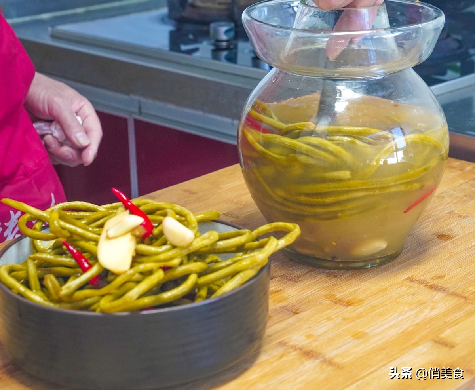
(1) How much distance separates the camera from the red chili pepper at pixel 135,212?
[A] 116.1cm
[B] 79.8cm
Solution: [B] 79.8cm
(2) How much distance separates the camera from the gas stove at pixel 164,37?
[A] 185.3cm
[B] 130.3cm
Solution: [A] 185.3cm
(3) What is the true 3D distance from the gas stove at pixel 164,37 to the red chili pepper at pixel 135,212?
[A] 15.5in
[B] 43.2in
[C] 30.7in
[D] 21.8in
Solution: [B] 43.2in
